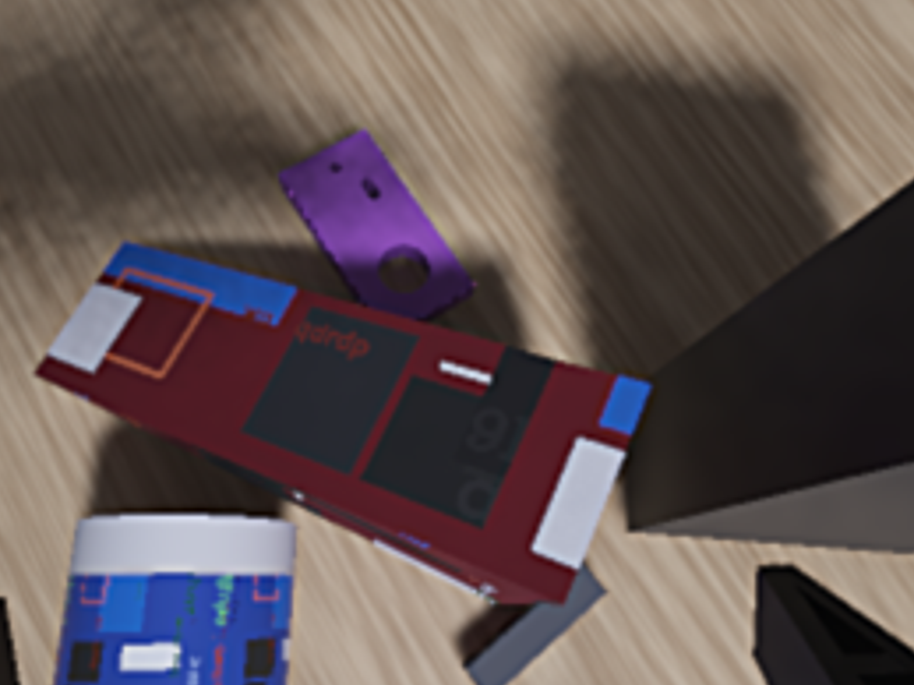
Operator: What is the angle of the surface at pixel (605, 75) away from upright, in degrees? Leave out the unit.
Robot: 90
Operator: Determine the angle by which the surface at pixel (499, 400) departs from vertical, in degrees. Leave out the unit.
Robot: 59
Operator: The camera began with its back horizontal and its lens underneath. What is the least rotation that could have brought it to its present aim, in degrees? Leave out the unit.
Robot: 17
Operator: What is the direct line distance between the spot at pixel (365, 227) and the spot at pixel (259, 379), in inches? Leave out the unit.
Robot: 3
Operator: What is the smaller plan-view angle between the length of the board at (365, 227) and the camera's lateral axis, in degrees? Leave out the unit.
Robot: 56
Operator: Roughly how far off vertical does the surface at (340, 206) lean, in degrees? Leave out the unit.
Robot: 89
